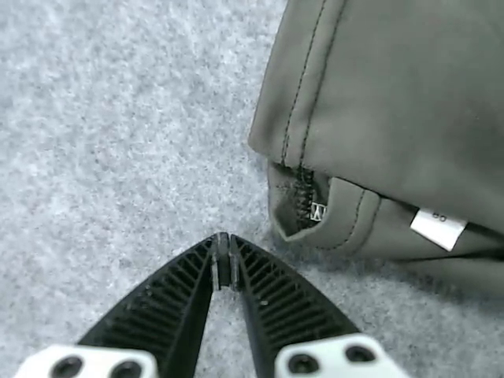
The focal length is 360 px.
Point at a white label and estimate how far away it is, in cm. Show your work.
Pixel: (439, 227)
Edge pixels: (417, 213), (458, 237)
Size in the image = √((458 - 417)² + (237 - 213)²) = 48 px
Actual size ≈ 1.5 cm
Distance = focal length · actual size / size in the image = 360 · 1.5 / 48 = 11.2 cm
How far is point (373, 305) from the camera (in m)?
0.132
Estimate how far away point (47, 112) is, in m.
0.133
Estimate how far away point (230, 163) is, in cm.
13.1
